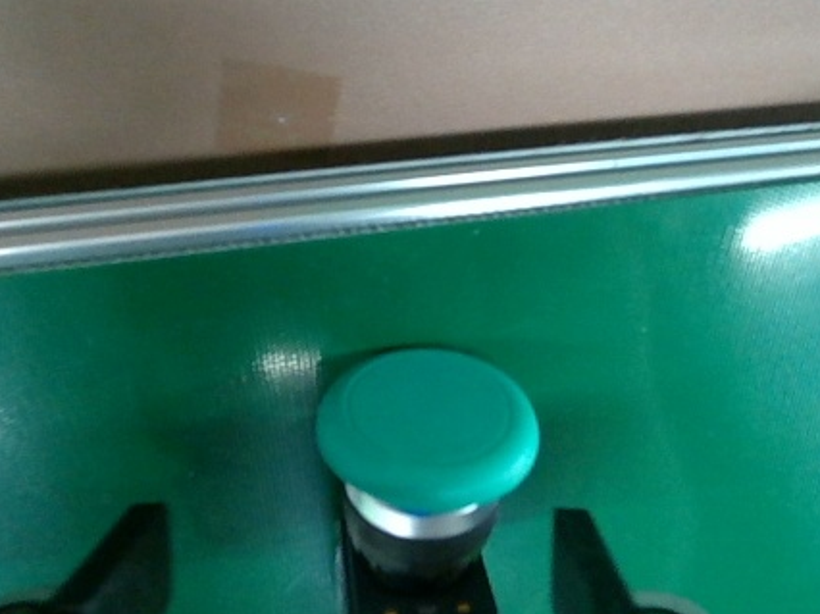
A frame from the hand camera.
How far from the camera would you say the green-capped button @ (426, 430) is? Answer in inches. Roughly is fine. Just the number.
5
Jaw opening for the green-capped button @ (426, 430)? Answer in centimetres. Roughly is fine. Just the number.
4
